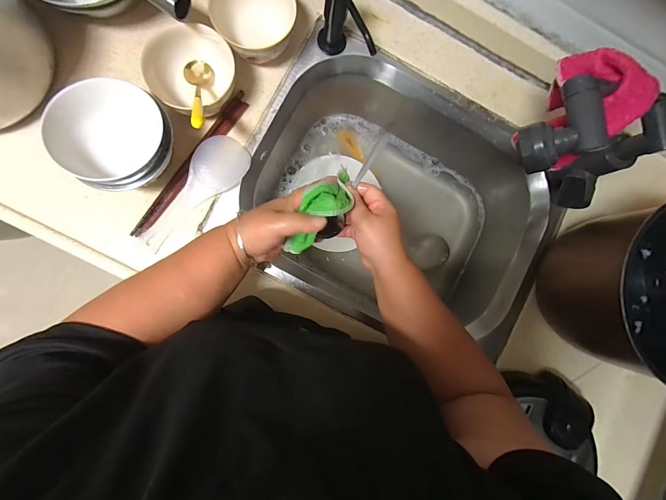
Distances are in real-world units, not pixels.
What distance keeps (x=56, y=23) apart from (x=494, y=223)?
2.530 ft

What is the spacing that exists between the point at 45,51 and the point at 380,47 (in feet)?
1.551

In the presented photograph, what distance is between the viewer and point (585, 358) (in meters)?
0.506

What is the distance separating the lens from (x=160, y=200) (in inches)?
17.62

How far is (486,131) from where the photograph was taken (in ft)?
1.745

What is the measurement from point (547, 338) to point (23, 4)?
0.875 m

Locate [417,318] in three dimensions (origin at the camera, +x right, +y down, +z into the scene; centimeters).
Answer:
(9.5, 7.7, 35.2)

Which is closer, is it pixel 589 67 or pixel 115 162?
pixel 589 67

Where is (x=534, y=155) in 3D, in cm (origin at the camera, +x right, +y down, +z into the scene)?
(19.4, -9.1, 30.2)

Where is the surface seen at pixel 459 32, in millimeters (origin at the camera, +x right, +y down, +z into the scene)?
(210, -360, 520)

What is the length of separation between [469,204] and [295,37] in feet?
1.508

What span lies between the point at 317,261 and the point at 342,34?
15.15 inches

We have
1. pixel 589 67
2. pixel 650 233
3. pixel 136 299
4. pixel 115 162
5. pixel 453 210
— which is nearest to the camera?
pixel 136 299

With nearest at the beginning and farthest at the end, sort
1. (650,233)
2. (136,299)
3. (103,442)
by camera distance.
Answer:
(103,442), (136,299), (650,233)

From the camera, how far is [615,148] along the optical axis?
16.53 inches

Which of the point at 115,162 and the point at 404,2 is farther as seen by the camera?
the point at 404,2

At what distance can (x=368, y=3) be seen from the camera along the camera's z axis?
1.684ft

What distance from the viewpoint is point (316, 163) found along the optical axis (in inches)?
25.09

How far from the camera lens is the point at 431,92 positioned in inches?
20.39

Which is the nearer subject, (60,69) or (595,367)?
(60,69)

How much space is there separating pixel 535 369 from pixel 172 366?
0.537 metres

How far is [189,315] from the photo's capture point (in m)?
0.309

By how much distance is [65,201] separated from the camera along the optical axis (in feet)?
2.759
